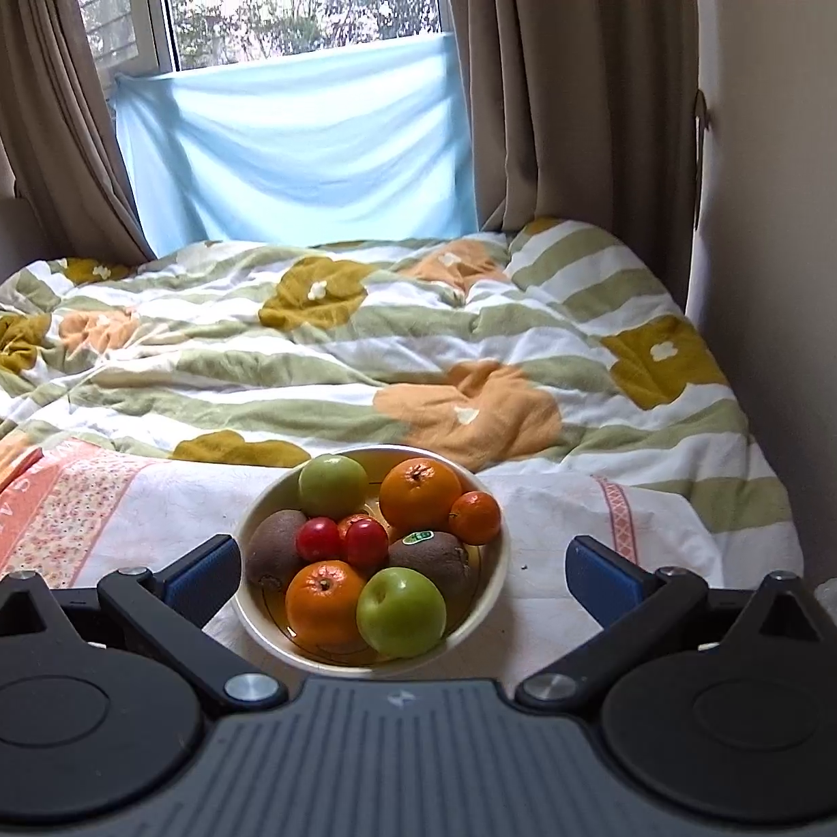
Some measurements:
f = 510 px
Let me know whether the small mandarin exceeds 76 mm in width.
No
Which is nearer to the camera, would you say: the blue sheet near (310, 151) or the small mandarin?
The small mandarin
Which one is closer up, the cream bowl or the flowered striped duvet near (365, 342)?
The cream bowl
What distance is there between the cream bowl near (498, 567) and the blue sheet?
1440 mm
